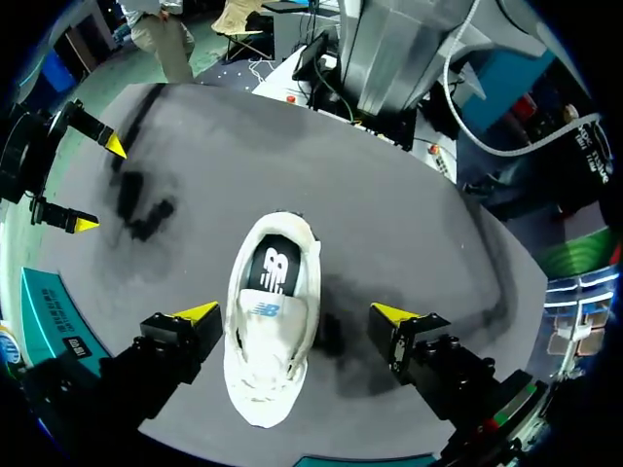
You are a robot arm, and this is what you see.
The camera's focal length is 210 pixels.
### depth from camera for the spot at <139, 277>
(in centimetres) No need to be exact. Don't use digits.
Twenty-six centimetres.

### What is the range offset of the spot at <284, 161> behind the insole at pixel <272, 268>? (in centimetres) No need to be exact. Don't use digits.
Eleven centimetres.

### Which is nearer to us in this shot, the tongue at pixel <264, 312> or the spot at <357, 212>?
The tongue at pixel <264, 312>.

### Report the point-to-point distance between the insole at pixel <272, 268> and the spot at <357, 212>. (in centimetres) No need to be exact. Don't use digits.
Seventeen centimetres.

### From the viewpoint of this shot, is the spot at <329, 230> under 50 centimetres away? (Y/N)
Y.

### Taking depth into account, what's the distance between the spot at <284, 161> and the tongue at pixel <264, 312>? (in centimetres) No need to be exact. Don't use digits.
Twenty-three centimetres.

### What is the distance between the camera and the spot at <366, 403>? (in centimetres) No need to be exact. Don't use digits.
Twenty-four centimetres.

